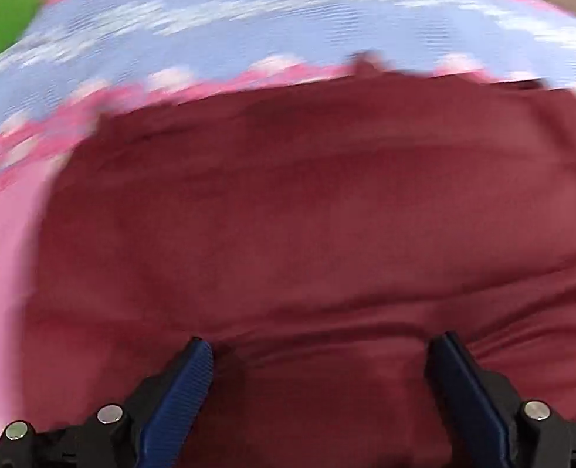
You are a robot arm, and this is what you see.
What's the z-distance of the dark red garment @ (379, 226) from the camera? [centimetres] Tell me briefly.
Maybe 12.7 cm.

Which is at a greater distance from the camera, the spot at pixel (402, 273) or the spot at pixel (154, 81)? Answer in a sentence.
The spot at pixel (154, 81) sits farther back.

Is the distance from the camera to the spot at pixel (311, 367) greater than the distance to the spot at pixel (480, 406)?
yep

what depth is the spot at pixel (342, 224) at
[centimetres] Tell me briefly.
12.9 cm or so.

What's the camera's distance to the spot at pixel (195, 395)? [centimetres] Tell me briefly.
Maybe 9.5 cm.

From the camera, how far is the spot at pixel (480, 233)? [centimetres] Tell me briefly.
12.1 cm.

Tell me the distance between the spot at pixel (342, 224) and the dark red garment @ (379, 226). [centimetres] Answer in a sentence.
They're about 1.4 cm apart.

